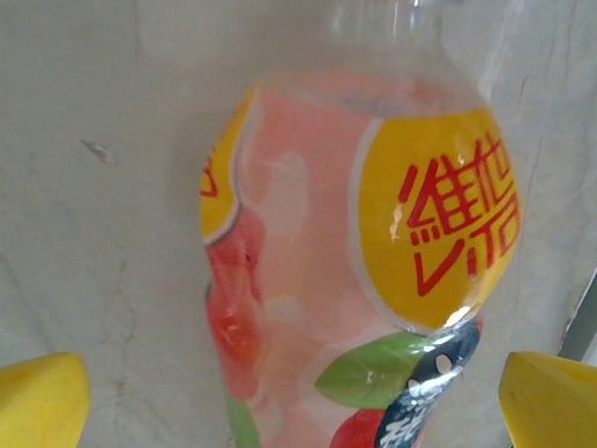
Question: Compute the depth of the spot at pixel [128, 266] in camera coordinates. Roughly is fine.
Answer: 0.15 m

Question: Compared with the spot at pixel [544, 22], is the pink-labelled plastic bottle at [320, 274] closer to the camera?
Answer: Yes

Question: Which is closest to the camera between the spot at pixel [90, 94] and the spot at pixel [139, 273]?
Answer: The spot at pixel [90, 94]

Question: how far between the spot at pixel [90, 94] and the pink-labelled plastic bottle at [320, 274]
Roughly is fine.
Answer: 0.09 m

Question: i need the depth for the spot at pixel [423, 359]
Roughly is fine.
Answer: 0.09 m

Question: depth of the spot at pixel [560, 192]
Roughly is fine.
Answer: 0.14 m

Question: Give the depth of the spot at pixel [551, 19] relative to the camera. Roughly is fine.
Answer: 0.12 m

